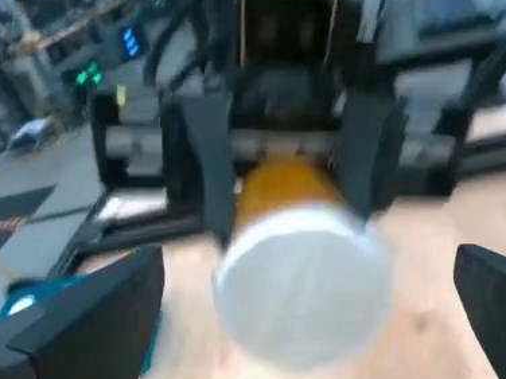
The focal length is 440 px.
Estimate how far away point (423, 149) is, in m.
0.214
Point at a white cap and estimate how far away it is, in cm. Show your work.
Location: (303, 280)
Edge pixels: (219, 317), (389, 256)
Apparent size = sqrt((389 - 219)**2 + (317 - 256)**2) = 181 px
Physical size ~ 4.5 cm
Depth = focal length * physical size / apparent size = 440 * 4.5 / 181 = 10.9 cm
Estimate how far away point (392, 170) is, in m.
0.201
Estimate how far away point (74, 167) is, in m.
3.443
